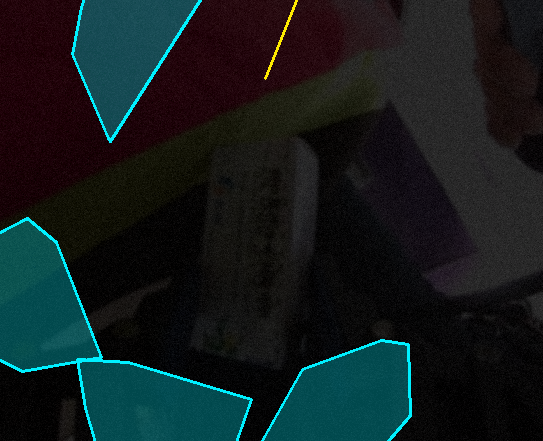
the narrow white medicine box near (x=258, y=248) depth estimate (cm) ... 11.5
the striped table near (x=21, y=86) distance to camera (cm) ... 7.3
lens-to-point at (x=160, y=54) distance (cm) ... 10.7
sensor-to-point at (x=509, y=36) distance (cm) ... 10.0
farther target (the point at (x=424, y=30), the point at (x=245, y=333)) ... point at (x=424, y=30)
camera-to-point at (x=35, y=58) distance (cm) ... 7.6
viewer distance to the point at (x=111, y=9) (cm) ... 9.7
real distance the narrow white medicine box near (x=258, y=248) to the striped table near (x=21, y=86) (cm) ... 8.6
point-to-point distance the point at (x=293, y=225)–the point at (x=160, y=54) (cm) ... 7.3
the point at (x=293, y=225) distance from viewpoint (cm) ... 11.3
